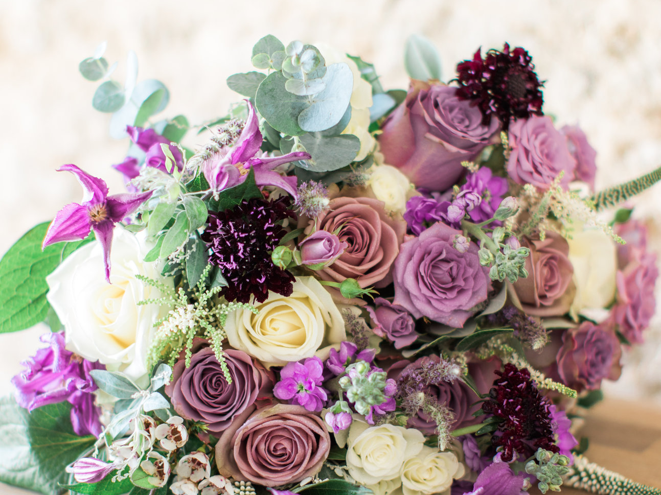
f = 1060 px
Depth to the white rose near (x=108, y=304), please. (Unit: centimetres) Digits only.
51.1
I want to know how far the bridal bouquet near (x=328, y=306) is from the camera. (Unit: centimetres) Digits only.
51.8
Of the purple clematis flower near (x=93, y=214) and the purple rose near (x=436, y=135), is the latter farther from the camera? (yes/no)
yes
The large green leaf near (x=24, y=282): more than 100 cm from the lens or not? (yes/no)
no
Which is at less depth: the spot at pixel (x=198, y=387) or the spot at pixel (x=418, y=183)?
spot at pixel (x=198, y=387)
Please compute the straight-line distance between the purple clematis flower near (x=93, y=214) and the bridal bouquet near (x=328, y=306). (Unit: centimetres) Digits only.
12.0
